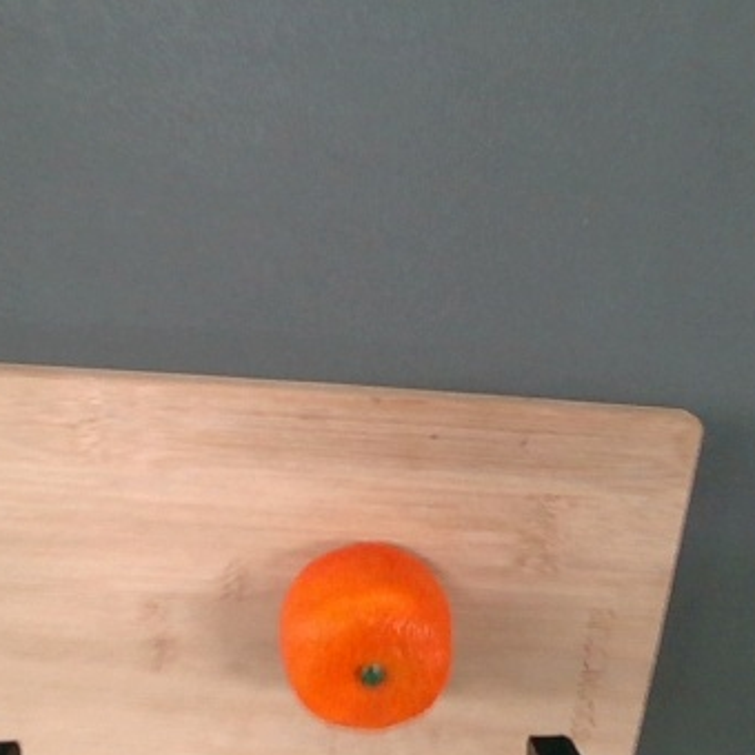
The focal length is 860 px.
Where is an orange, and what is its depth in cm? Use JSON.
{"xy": [363, 609], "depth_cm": 31.0}
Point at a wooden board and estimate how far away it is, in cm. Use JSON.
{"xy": [96, 531], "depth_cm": 35.5}
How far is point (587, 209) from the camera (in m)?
0.32
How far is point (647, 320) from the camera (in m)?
0.33
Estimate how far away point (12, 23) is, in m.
0.30
